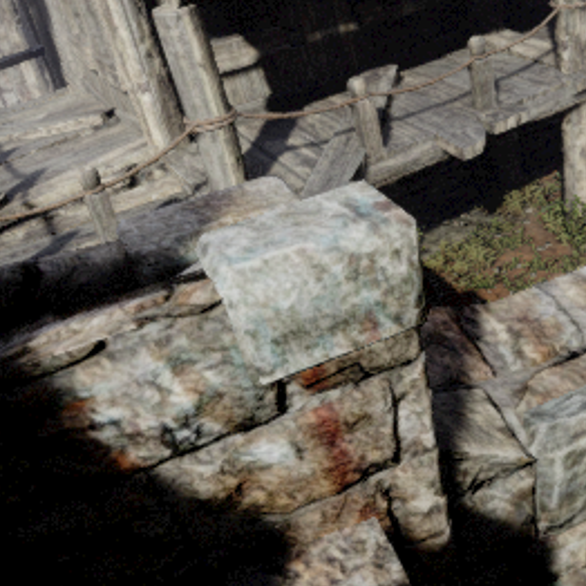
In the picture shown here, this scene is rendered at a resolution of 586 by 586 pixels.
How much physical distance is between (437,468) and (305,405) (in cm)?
53

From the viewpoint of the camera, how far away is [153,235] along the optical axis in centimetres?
262

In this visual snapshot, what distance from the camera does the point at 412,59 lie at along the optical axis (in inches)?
406

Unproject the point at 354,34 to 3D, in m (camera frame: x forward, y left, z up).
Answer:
(9.96, -0.90, 3.29)

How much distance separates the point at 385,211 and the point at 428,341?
4.49 ft

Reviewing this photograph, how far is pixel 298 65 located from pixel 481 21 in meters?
2.71

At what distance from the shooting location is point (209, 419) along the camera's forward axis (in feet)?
5.58

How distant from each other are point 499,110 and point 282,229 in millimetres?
7307

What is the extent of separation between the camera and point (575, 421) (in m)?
2.60

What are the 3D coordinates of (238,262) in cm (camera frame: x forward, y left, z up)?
(160, 11, 5)

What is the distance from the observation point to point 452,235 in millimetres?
10635

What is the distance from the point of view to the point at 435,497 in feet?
6.77

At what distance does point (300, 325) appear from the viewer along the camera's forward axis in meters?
1.64

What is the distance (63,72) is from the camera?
15.1 meters

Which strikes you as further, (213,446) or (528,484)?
(528,484)

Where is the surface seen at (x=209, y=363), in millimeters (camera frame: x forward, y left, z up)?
(1642, 177, -170)

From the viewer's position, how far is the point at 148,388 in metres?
1.62

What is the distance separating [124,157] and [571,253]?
5.75 metres

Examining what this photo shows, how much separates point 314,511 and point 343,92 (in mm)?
8703
